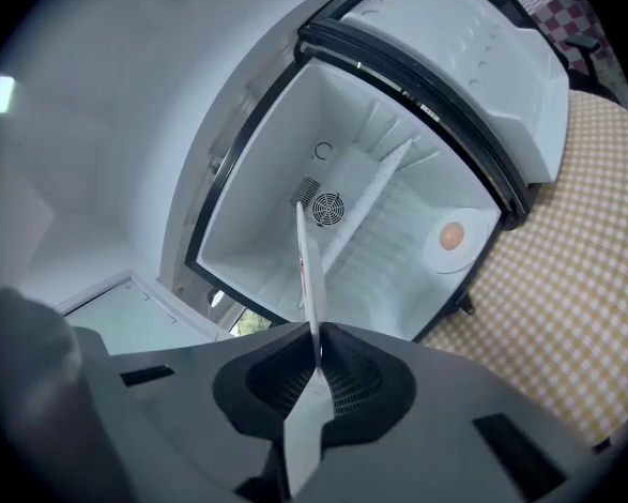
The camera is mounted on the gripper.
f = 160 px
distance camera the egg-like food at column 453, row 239 Close to 26.2 cm.
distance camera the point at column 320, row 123 Close to 30.8 cm.
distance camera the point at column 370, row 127 Close to 24.8 cm.
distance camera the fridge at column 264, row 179 Close to 28.6 cm.
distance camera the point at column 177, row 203 Close to 112.0 cm.
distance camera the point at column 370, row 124 Close to 23.7 cm.
